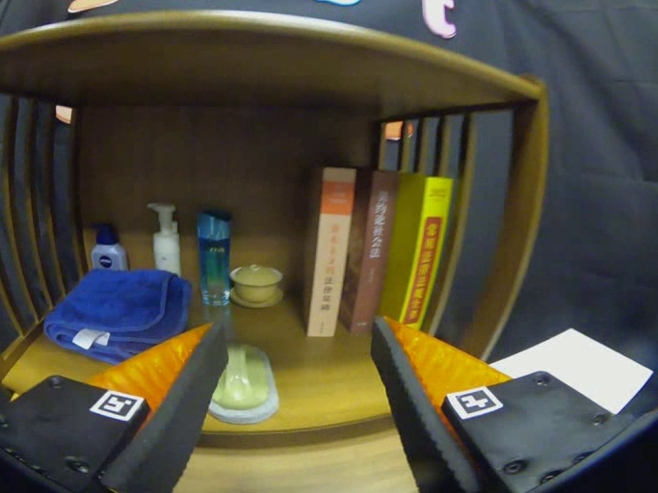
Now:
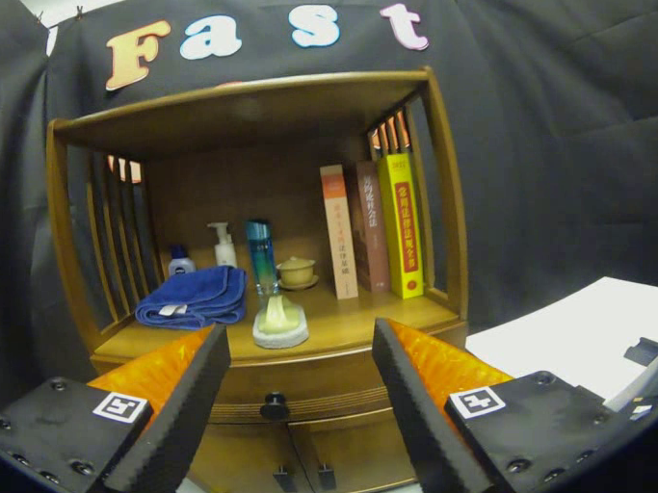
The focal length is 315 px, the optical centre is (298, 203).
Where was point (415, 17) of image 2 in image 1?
[449, 3]
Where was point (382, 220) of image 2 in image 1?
[388, 251]
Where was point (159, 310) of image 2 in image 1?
[73, 336]
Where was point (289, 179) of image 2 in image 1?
[269, 161]
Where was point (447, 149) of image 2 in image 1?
[531, 199]
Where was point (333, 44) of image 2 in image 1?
[352, 6]
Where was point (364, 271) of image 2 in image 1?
[348, 306]
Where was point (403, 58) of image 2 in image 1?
[425, 40]
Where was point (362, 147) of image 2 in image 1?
[370, 140]
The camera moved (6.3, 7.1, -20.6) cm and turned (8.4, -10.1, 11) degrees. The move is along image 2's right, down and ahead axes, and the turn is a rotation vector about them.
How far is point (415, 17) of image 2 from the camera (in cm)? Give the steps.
In image 1: (449, 3)
Lens distortion: too large to triangulate
Depth ≈ 123.1 cm
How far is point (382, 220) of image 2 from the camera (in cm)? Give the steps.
In image 1: (388, 251)
Lens distortion: too large to triangulate
Depth ≈ 62.5 cm
